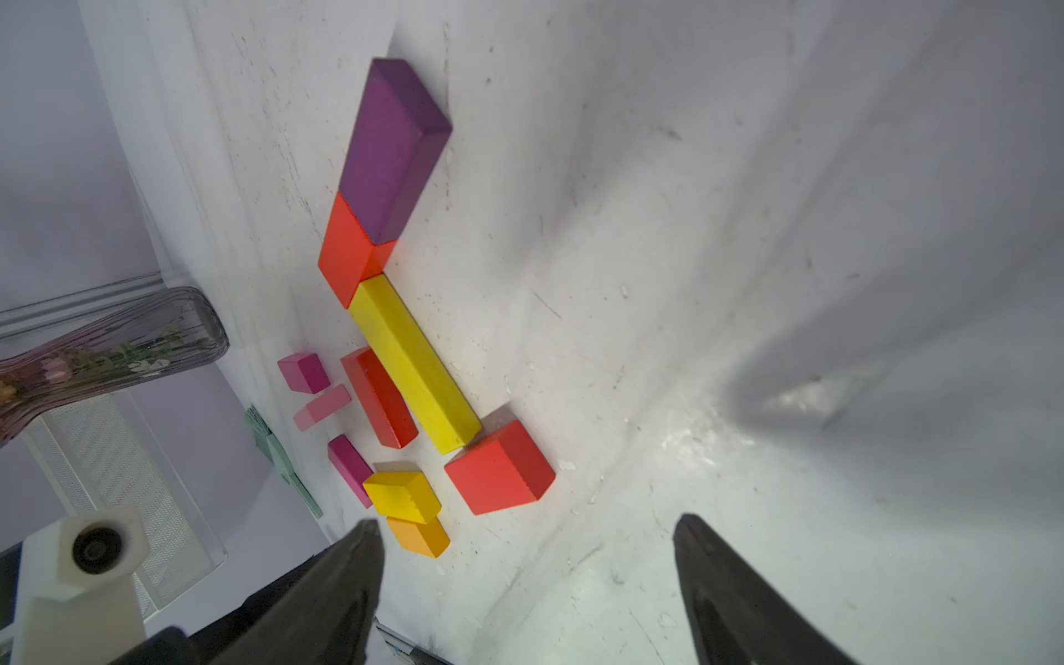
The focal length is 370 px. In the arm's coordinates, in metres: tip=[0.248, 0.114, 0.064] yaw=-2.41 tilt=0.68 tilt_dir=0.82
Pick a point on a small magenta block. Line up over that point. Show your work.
Small magenta block: at (306, 371)
Going straight down, the gripper lands at: (622, 419)
Gap right in the picture: about -0.255 m
Gap up in the picture: about -0.088 m, ignoring height (the point only appears above the landing spot because of the viewpoint)
Picture right, in the arm's axes = (cos(yaw), sin(yaw)) = (cos(-2.41), sin(-2.41)) = (-0.744, -0.668)
Picture up, in the arm's axes = (-sin(yaw), cos(yaw)) = (0.668, -0.744)
Move = gap right * picture right + gap up * picture up = -0.255 * (-0.744, -0.668) + (-0.088) * (0.668, -0.744) = (0.131, 0.236) m
New position = tip + move = (0.248, 0.114) + (0.131, 0.236) = (0.379, 0.350) m
Distance to move = sqrt(0.131^2 + 0.236^2) = 0.270 m
Lined up to begin with (within 0.02 m)? 0.270 >= 0.02, so no
